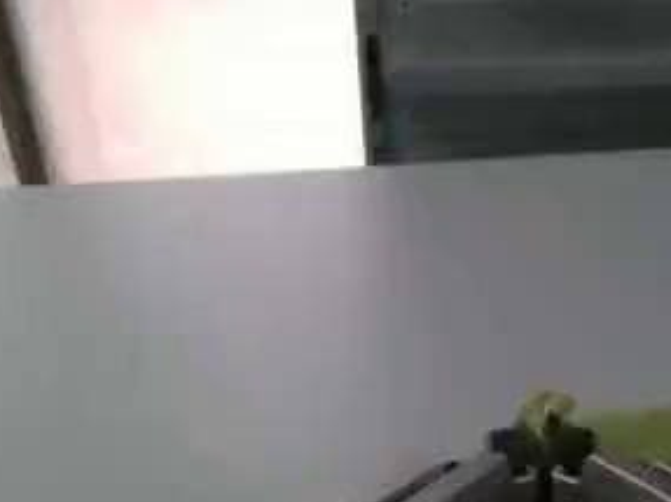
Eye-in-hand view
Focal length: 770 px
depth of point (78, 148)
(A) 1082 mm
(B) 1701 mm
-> B
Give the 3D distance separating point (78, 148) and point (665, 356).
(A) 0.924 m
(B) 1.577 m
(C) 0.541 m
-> B
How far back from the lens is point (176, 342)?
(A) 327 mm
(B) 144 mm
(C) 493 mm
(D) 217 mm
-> A
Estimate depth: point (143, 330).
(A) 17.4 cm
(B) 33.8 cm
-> B
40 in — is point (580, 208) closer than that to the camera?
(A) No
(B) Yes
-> B
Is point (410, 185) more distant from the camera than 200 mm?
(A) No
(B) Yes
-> B
